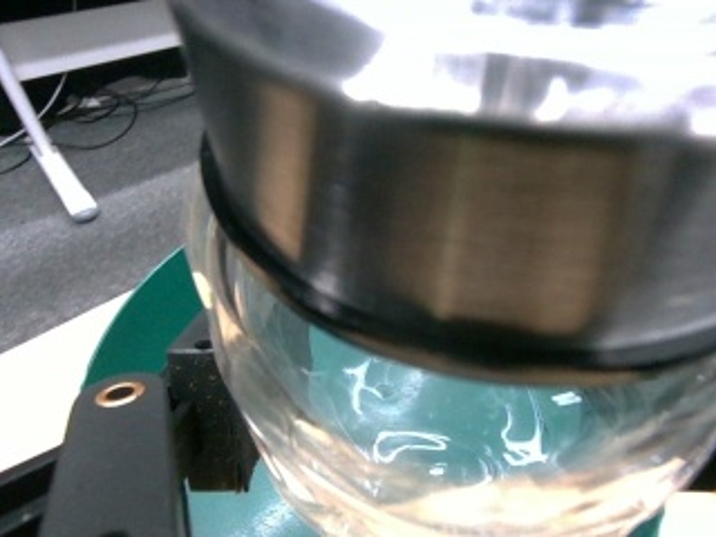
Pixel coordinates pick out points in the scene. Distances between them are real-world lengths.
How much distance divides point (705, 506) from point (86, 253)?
1.40m

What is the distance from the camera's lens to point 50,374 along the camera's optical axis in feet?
1.12

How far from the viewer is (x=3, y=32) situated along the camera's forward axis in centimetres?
150.8

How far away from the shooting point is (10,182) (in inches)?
60.01

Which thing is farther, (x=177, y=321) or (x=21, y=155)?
(x=21, y=155)

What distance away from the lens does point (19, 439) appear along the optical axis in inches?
12.16

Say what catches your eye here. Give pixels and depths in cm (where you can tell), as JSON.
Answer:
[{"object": "tray", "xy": [139, 325], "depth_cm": 28.4}, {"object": "wide brushed-metal lid", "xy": [515, 213]}, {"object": "jar", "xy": [437, 448]}]

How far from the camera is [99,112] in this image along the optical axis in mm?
1813

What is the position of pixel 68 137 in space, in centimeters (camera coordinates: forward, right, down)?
(169.6, -98.0, -44.5)

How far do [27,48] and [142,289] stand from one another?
1.60m

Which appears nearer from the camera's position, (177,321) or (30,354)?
(177,321)

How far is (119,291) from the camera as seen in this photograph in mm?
1233

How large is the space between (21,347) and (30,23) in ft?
5.43

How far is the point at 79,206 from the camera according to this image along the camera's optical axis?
138.5cm

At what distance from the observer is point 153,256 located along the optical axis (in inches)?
52.00

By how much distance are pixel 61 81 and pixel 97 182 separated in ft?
1.64

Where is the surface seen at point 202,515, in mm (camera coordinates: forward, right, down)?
(255, -80, 128)

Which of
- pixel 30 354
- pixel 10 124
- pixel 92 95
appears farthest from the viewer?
pixel 92 95
